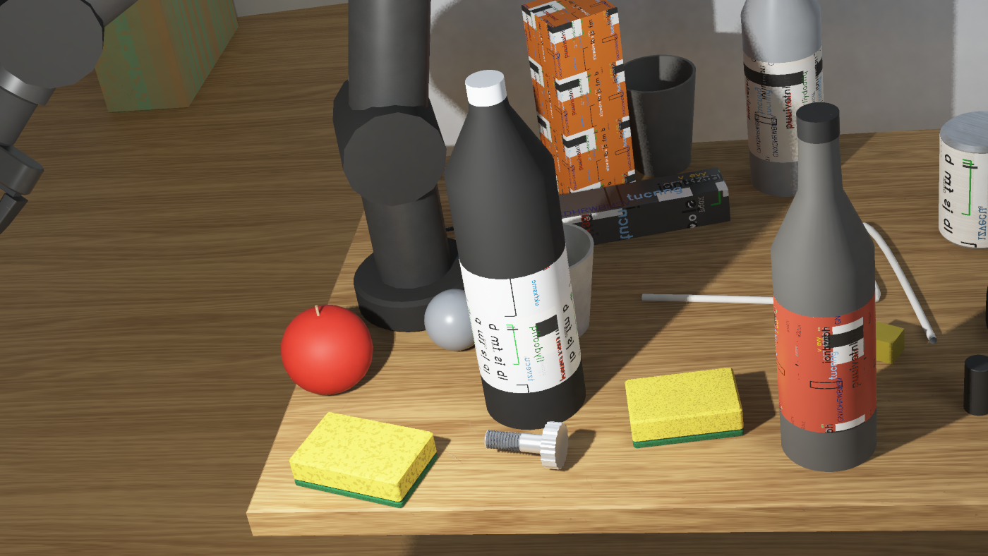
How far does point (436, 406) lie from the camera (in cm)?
139.5

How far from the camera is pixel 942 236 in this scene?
1502 millimetres

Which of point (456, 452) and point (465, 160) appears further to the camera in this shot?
point (456, 452)

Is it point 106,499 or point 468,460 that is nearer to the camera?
point 468,460

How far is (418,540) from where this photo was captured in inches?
84.52

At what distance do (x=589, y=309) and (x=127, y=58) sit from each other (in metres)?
2.107

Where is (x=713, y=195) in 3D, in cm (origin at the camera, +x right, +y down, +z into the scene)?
(21.6, -8.1, 155.9)

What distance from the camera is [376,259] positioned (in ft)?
4.931

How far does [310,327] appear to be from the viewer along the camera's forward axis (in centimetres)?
139.3

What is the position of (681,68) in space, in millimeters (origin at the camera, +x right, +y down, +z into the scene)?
(196, -219, 1657)

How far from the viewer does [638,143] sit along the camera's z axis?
165.1 centimetres

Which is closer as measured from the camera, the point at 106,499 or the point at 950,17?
the point at 950,17

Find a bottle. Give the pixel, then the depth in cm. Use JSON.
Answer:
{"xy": [514, 262], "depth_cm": 125.6}

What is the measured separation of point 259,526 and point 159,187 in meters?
1.867

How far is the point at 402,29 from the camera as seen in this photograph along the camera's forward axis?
135.5 centimetres

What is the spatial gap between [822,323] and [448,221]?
0.569 meters

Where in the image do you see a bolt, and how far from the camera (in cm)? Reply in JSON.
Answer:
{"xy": [534, 443], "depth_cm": 129.6}

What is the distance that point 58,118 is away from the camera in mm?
3419

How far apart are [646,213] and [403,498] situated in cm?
42.8
